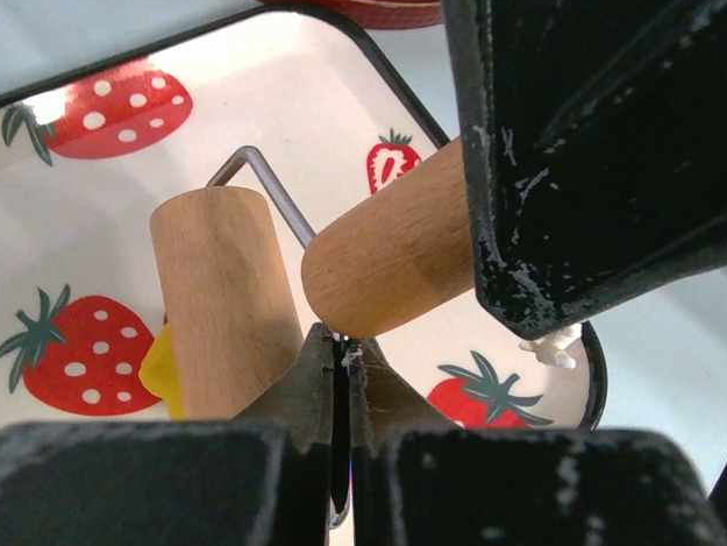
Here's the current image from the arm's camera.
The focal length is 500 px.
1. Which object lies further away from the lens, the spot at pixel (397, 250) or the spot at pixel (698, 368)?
the spot at pixel (698, 368)
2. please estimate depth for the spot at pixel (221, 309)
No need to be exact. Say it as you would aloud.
fourteen centimetres
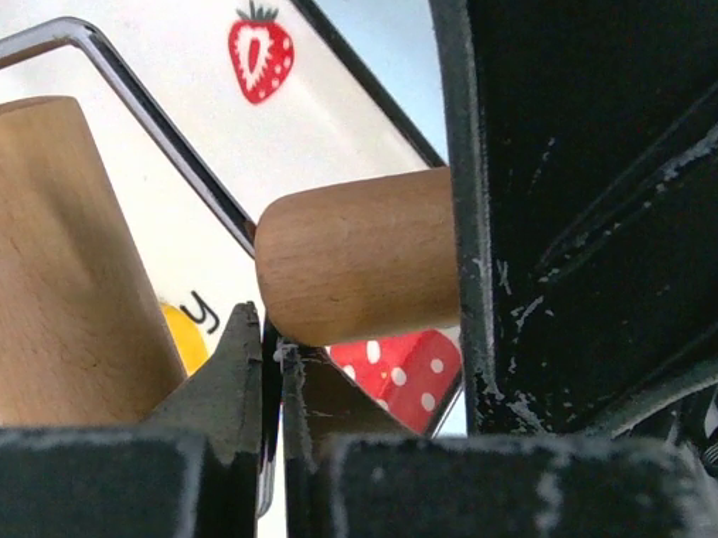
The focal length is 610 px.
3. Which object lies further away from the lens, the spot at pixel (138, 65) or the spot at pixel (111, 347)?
the spot at pixel (138, 65)
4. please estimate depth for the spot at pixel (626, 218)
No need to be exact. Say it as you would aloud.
eight centimetres
